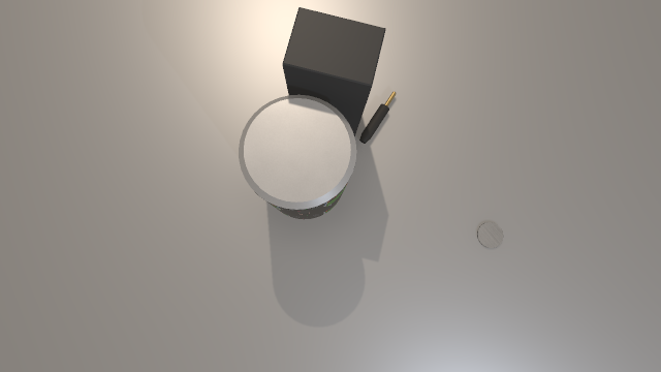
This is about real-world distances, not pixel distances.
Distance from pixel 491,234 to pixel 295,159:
20.8 cm
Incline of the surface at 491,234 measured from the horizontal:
0°
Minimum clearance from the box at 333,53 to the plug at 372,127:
0.6 cm
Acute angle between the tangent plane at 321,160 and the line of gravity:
90°
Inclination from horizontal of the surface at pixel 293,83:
90°
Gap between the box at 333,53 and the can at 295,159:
0.5 cm
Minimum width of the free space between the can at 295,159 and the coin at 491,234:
12.9 cm
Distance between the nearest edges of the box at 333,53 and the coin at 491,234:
14.0 cm
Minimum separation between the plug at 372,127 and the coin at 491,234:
13.0 cm
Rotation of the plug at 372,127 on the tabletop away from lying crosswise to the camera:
57°
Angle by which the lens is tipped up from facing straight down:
9°
